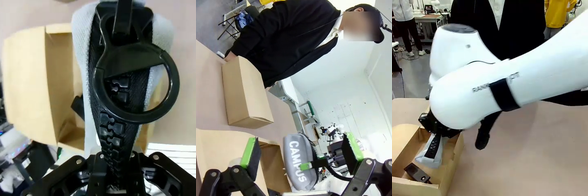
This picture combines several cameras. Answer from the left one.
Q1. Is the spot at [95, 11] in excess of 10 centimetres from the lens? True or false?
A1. False

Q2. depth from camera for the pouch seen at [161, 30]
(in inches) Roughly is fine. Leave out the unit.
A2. 3

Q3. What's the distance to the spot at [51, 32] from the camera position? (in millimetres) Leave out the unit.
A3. 220

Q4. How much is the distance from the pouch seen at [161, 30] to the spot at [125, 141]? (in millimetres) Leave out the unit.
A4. 66

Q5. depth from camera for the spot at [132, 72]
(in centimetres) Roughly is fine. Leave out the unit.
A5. 7

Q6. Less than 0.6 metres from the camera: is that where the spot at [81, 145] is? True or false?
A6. True

